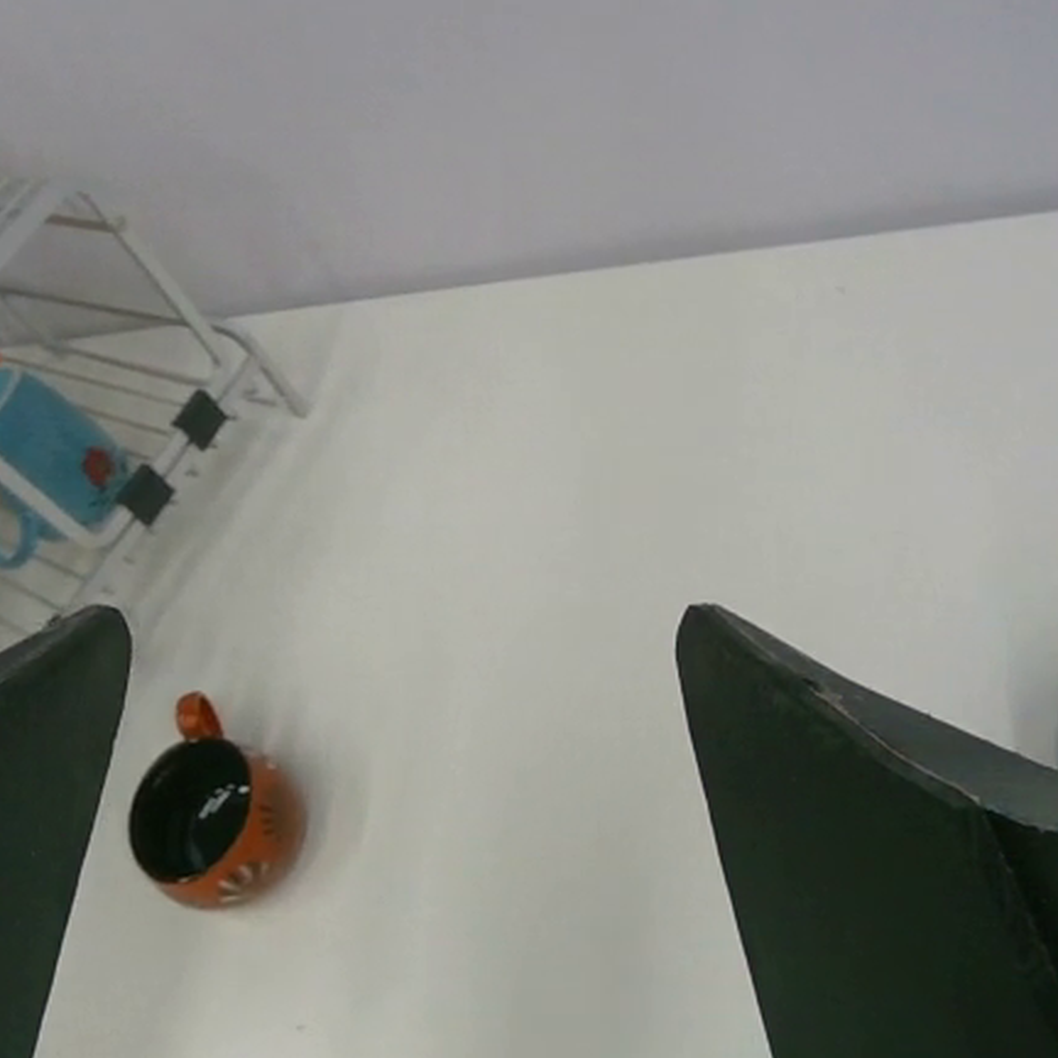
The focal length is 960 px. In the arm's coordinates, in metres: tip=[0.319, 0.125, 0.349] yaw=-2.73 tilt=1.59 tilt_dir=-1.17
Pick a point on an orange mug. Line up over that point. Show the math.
Orange mug: pixel (214, 814)
Where the gripper would land: (713, 1044)
Error right in the picture ≈ -0.232 m
Error up in the picture ≈ 0.122 m
Picture right, in the arm's axes = (cos(yaw), sin(yaw)) = (cos(-2.73), sin(-2.73)) = (-0.916, -0.400)
Picture up, in the arm's axes = (-sin(yaw), cos(yaw)) = (0.400, -0.916)
Move = error right × picture right + error up × picture up = -0.232 × (-0.916, -0.400) + 0.122 × (0.400, -0.916) = (0.261, -0.019) m
New position = tip + move = (0.319, 0.125) + (0.261, -0.019) = (0.580, 0.106) m
Length of the move = √(0.261² + (-0.019)²) = 0.262 m
Lined up before moving (within 0.02 m)? 0.262 ≥ 0.02, so no
